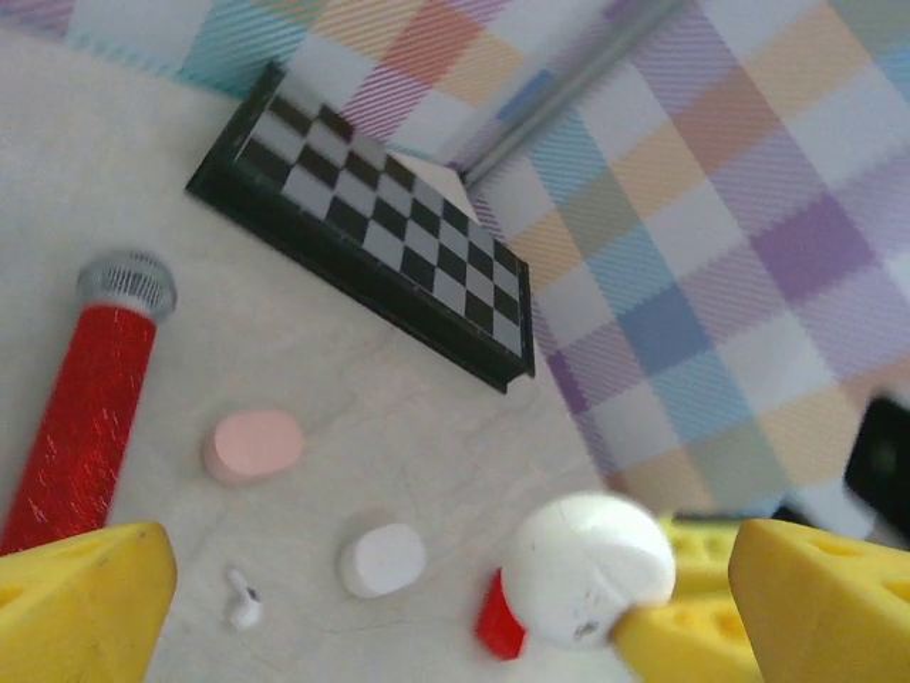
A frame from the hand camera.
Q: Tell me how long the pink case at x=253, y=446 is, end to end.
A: 6.1cm.
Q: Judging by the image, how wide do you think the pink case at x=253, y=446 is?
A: 4.3cm.
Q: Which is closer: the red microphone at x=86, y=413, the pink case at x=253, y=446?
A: The red microphone.
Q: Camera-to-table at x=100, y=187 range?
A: 37.7cm.
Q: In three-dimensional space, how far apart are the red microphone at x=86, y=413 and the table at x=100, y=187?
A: 18.9cm.
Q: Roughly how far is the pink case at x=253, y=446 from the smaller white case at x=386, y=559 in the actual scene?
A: 11.2cm.
